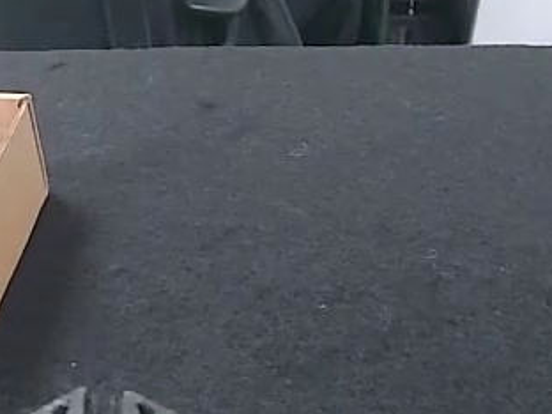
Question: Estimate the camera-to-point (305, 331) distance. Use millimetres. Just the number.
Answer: 275

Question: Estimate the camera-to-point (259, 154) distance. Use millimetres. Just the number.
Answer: 355

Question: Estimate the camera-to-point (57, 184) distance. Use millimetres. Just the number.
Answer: 344

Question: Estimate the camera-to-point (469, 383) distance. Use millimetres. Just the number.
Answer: 259

